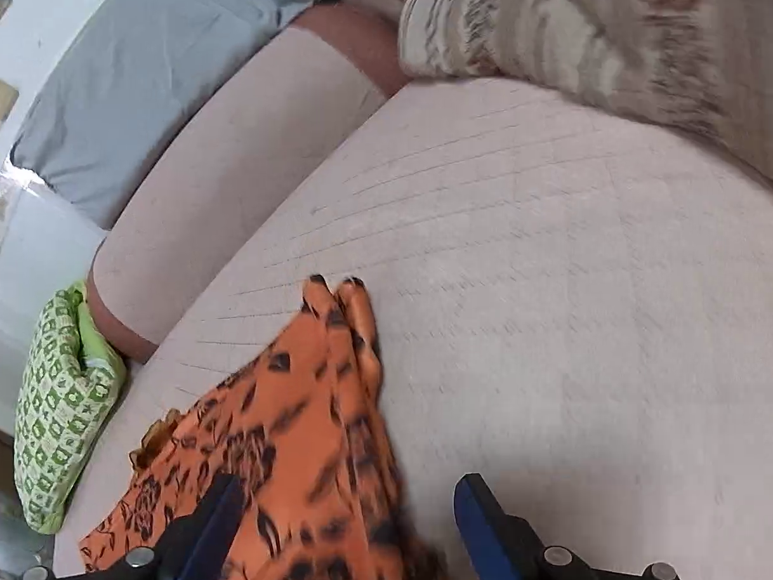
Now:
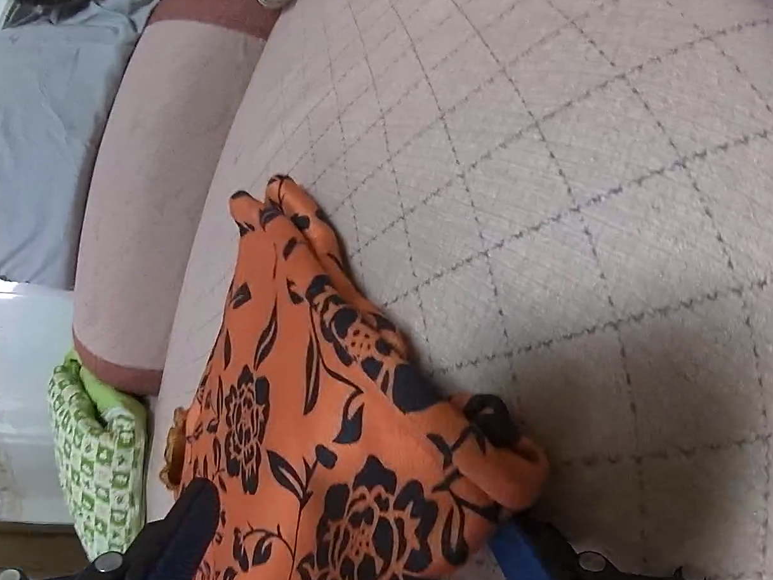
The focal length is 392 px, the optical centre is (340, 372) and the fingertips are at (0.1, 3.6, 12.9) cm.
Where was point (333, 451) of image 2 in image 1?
[314, 540]
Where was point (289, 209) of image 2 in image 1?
[351, 317]
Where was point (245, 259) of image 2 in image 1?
[295, 332]
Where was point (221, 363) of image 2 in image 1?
[238, 406]
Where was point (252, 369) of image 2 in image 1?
[266, 432]
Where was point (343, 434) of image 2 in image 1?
[326, 533]
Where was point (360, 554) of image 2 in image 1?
out of view
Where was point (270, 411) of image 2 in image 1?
[271, 477]
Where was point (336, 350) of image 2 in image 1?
[350, 479]
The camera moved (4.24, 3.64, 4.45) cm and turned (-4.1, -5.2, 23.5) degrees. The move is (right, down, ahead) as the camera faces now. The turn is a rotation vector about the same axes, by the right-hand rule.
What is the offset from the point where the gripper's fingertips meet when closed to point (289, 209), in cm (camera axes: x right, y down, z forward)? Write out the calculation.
Same point in image 1: (351, 317)
Lens distortion: too large to triangulate
Depth ~ 21.7 cm
Right of the camera ~ -3.1 cm
Down from the camera ~ -9.7 cm
Offset = (right, down, depth) - fingertips = (-3.1, -9.7, 21.7) - (0.1, 3.6, 12.9) = (-3.2, -13.3, 8.8) cm
Between the fingers? no
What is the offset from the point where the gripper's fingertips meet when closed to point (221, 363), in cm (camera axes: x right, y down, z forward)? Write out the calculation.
Same point in image 1: (238, 406)
Lens distortion: small
With the camera's turn undone = (238, 406) rotated by (4.1, 5.2, -23.5) degrees = (291, 408)
Shift in x = 291 - 221 = 70 px
Pixels from centre = 291 - 340 = -49 px
Depth = (focal length * move right - pixels from centre * move ahead) / shift = (392 * 4.24 - (-49) * 4.45) / 70 = (1662.08 - (-218.05)) / 70 = 1880.13 / 70 = 26.9 cm
Right of the camera ~ -8.5 cm
Down from the camera ~ -0.6 cm
Offset = (right, down, depth) - fingertips = (-8.5, -0.6, 26.9) - (0.1, 3.6, 12.9) = (-8.6, -4.2, 14.0) cm
Between the fingers? no
